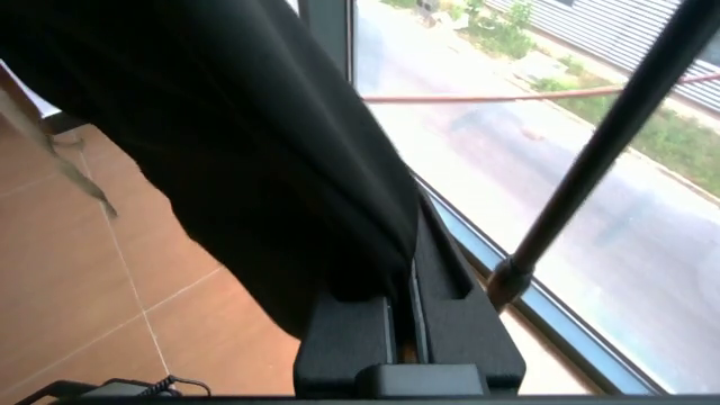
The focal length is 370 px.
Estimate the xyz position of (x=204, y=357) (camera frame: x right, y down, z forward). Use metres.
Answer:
(-0.466, 0.463, 1.091)

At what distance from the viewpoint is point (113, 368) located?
3.489ft

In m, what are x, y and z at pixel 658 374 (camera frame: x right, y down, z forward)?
(0.827, 0.464, 0.976)

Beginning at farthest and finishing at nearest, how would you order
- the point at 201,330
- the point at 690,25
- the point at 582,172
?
the point at 201,330
the point at 582,172
the point at 690,25

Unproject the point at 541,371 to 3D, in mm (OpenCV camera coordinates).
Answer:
(518, 469, 1005)

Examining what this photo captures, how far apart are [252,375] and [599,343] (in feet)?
3.361

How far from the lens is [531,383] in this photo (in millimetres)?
989

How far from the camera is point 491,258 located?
117.9 centimetres

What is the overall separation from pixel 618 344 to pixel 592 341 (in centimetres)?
6.3

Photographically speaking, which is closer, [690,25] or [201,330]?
[690,25]

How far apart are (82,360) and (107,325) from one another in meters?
0.111

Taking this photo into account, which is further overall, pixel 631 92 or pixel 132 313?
pixel 132 313

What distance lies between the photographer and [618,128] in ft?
1.122

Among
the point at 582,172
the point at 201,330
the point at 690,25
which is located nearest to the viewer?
the point at 690,25

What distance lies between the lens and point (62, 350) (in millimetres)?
1091

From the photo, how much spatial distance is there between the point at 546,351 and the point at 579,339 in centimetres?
11.3

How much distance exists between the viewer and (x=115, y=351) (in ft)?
3.587

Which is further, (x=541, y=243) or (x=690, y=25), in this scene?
(x=541, y=243)

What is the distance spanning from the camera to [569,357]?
40.82 inches

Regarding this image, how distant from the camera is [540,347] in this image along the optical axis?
1.041 metres

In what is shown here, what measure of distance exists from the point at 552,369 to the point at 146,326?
123.3cm

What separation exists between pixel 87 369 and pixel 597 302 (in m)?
1.527

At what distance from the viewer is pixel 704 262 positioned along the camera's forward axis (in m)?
0.800
